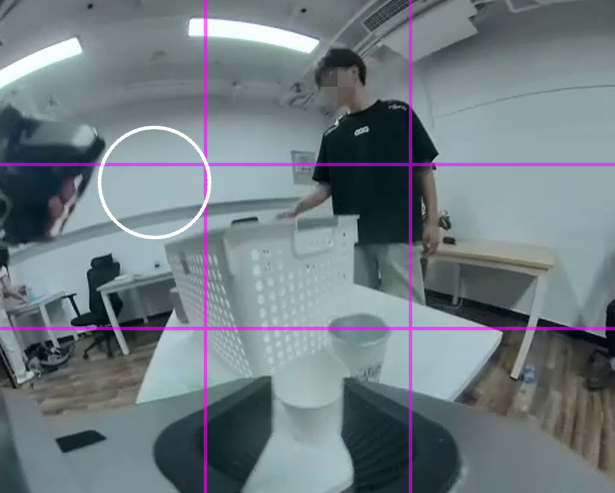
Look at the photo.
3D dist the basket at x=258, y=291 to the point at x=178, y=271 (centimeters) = 24.9
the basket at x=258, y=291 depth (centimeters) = 20.0
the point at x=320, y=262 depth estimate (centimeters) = 27.4
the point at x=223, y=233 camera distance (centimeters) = 17.5
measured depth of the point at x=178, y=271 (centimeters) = 34.9
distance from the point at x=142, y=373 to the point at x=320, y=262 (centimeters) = 206.6
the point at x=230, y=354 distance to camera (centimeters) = 25.5
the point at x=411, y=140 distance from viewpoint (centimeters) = 80.7
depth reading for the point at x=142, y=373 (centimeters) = 125.3
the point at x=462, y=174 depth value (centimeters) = 186.2
